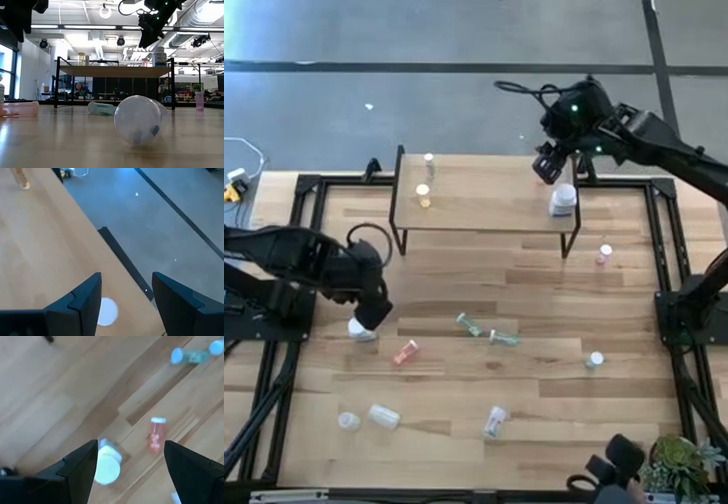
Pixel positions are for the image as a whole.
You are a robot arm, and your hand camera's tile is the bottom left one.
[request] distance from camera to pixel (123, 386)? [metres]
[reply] 0.276 metres
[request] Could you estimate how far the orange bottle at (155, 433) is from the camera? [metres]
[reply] 0.286 metres
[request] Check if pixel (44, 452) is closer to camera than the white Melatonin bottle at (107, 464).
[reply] No
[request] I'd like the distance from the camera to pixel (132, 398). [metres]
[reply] 0.279 metres
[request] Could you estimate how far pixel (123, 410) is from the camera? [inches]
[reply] 11.0 inches
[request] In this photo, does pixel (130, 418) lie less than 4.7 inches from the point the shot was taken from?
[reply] No
